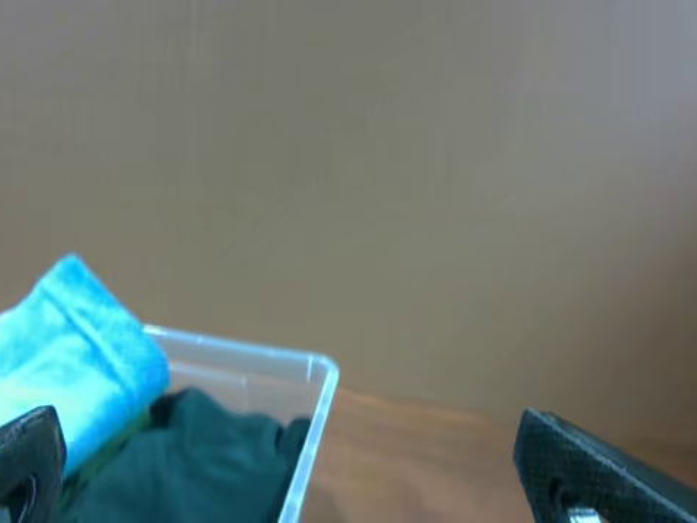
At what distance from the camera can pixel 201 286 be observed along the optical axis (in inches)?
25.47

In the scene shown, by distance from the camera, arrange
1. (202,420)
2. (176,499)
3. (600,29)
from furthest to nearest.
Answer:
1. (600,29)
2. (202,420)
3. (176,499)

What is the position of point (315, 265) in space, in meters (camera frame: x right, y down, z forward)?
(-0.044, 0.005, 0.617)

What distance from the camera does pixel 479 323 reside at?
61.6 centimetres

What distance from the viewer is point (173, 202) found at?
612mm

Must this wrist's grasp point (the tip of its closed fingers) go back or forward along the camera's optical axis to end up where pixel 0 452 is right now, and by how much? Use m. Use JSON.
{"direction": "back", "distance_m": 0.027}

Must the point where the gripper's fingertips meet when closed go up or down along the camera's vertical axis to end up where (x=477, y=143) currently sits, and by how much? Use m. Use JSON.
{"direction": "up", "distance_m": 0.168}

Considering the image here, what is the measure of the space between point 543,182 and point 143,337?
1.517ft

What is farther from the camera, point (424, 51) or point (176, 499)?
point (424, 51)

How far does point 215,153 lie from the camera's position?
58.4 centimetres

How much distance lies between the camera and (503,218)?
57.1cm

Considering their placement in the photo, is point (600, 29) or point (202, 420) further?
point (600, 29)

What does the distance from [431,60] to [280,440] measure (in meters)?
0.418

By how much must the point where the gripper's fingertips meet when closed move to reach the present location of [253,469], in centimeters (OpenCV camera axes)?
(-6.0, 11.8, 24.5)

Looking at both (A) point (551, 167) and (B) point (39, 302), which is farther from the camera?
(A) point (551, 167)

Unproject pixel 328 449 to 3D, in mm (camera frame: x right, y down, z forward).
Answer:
(-24, 220, 551)

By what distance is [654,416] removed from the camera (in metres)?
0.624

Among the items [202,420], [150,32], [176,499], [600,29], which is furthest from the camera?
[150,32]

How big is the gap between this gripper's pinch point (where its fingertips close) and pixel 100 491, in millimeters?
322

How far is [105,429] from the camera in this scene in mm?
380

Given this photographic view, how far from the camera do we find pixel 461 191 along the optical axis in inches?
22.29

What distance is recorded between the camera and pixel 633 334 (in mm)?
596

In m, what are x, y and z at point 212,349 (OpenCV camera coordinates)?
(-0.144, 0.093, 0.488)

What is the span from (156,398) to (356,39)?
0.435m

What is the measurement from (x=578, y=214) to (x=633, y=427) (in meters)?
0.294

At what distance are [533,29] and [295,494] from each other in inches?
19.33

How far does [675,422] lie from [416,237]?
397mm
